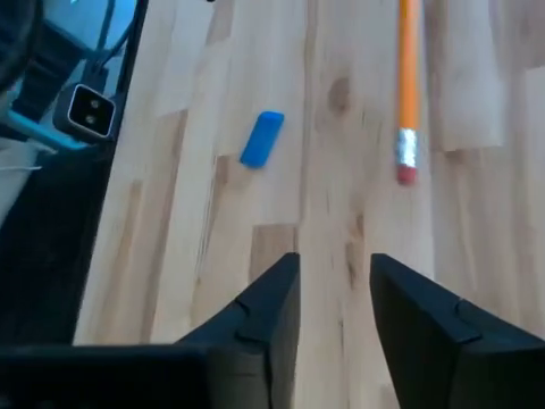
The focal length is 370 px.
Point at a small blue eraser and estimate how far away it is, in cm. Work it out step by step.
Position in the image: (266, 131)
Edge pixels: (249, 167), (274, 111)
Apparent size = √((274 - 249)² + (167 - 111)²) = 61 px
Physical size ≈ 5.0 cm
Depth = focal length × physical size / apparent size = 370 × 5.0 / 61 = 30.3 cm
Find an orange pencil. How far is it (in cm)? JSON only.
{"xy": [409, 102], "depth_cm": 25.3}
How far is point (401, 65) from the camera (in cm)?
26.3
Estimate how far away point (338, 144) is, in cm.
26.7
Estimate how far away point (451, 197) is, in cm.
22.4
